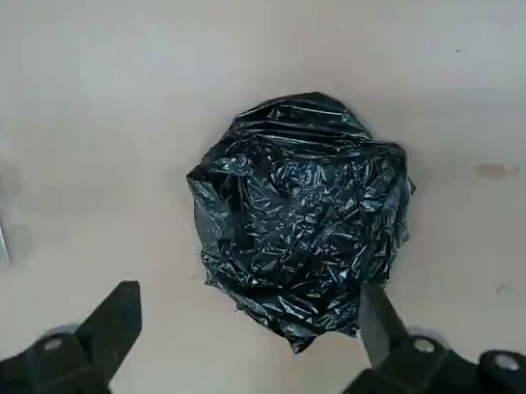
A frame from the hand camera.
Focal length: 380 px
Query: does the gripper need to shift right to line up with the black bag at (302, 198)
Answer yes or no.
Result: Yes.
Query: Along the gripper's pointing direction, how far is the fingertip plane from the black bag?
Result: 16.9 inches.
